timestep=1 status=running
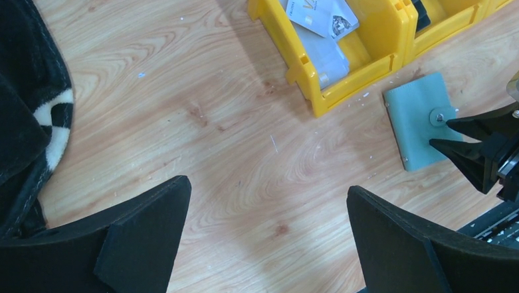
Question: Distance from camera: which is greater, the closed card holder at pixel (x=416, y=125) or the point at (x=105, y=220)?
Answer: The closed card holder at pixel (x=416, y=125)

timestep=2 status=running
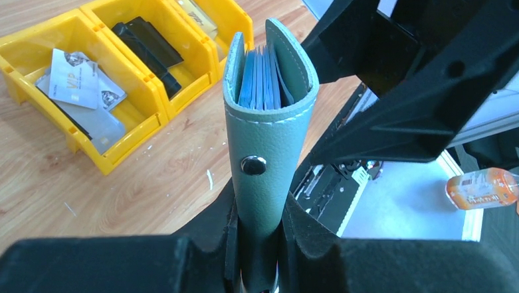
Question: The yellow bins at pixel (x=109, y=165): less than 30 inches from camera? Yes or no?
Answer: Yes

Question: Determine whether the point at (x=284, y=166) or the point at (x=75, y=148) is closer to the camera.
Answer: The point at (x=284, y=166)

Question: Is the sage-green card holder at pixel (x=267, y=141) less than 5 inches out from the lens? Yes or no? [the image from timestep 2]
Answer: Yes

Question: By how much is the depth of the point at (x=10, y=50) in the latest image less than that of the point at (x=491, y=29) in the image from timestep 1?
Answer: 2 inches

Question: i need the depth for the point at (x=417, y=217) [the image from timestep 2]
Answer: ~29 inches

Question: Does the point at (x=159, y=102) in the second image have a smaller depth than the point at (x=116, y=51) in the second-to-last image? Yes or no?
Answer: No

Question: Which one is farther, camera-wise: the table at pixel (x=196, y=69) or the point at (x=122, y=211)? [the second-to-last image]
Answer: The table at pixel (x=196, y=69)

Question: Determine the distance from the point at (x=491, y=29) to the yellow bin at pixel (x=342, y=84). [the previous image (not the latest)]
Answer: ~10 inches

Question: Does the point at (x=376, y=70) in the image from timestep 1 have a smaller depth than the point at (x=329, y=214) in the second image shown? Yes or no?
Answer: Yes

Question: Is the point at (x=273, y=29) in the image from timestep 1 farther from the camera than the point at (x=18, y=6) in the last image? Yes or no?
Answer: No

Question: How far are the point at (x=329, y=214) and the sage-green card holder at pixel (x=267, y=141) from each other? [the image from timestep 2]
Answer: ~22 inches

